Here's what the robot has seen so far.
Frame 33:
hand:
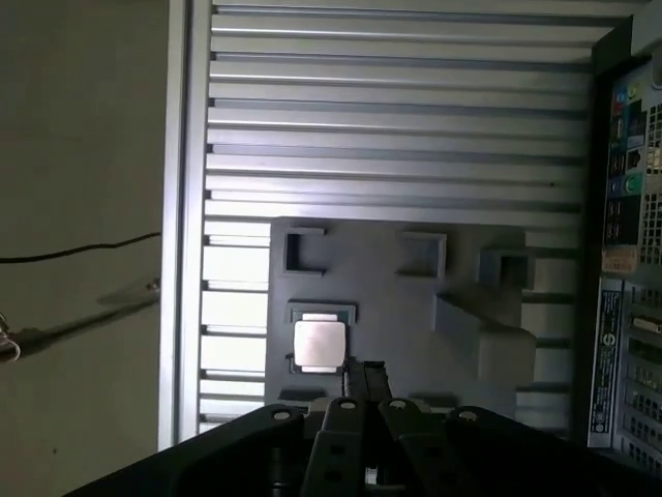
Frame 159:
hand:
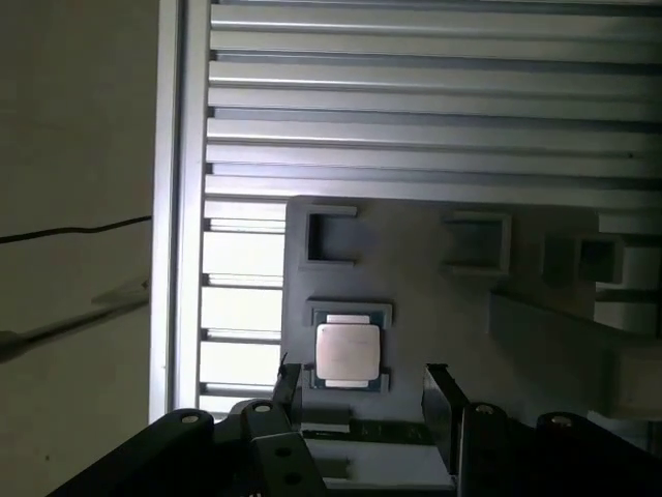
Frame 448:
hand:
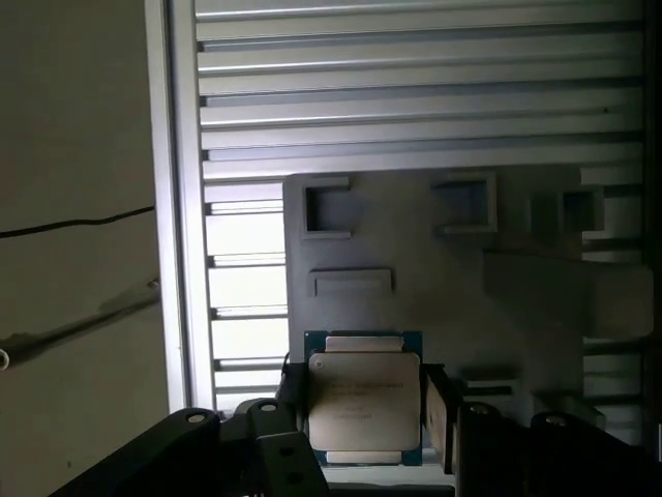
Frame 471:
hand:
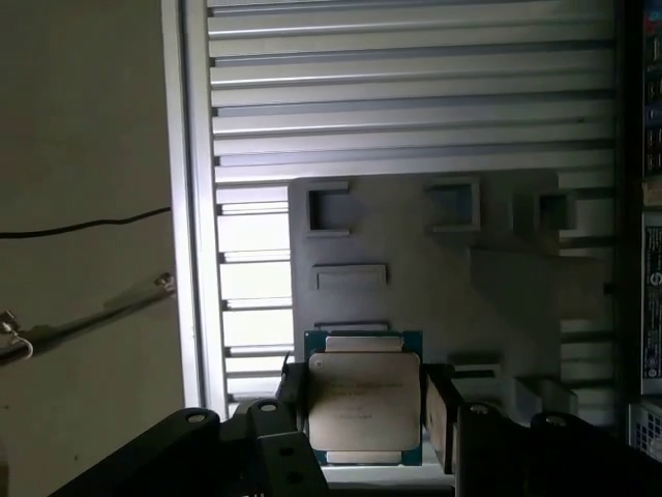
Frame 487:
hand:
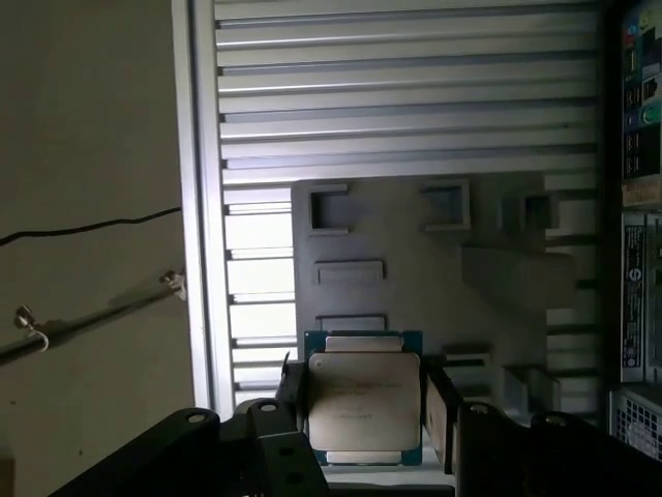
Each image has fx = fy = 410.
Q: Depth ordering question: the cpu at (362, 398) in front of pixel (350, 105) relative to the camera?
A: Yes
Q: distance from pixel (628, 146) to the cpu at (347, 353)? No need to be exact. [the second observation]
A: 0.24 metres
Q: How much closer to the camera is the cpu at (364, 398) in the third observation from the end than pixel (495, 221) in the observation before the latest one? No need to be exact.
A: 0.17 metres
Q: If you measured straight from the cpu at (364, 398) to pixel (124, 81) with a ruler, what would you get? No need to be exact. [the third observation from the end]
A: 1.22 metres
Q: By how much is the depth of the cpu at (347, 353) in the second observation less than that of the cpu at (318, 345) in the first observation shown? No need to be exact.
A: 0.07 metres
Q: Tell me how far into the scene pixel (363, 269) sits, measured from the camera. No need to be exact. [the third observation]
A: 0.30 metres
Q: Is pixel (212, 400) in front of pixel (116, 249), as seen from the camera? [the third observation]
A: Yes
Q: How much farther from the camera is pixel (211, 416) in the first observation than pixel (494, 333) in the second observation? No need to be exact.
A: 0.09 metres
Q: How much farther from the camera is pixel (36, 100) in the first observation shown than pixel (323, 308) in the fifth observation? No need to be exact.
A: 0.81 metres
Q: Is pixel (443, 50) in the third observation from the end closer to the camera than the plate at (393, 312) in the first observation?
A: Yes
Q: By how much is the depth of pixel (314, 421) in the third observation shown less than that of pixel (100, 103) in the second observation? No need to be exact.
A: 0.94 metres
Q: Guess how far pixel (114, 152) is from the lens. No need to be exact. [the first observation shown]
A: 1.17 metres
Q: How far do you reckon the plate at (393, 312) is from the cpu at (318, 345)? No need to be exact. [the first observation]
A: 0.07 metres
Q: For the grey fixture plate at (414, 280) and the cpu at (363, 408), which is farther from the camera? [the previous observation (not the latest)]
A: The grey fixture plate
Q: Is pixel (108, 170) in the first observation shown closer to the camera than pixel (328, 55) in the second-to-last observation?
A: No
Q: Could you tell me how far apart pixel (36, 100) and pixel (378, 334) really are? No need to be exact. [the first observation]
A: 1.31 metres
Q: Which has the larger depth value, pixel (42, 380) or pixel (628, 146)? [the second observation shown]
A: Pixel (42, 380)
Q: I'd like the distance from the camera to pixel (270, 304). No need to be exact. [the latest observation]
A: 0.36 metres
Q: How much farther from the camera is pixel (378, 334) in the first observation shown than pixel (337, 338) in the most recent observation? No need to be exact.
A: 0.19 metres
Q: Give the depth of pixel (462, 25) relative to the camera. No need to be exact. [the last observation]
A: 0.35 metres
